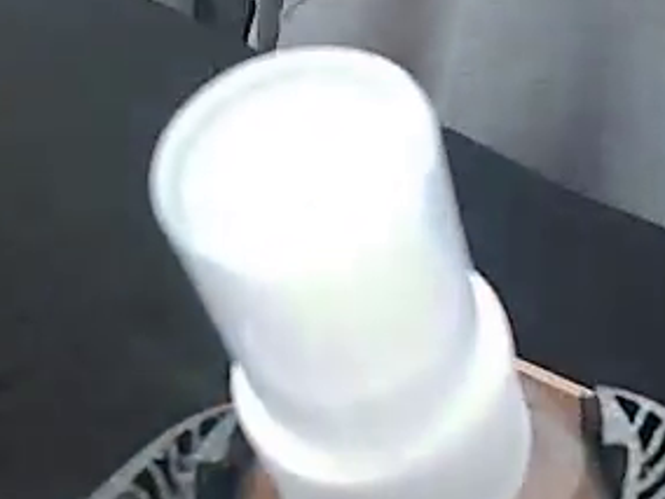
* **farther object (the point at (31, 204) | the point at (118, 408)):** the point at (31, 204)
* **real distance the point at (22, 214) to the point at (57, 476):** 0.13 m
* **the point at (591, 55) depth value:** 0.59 m
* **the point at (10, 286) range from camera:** 0.41 m
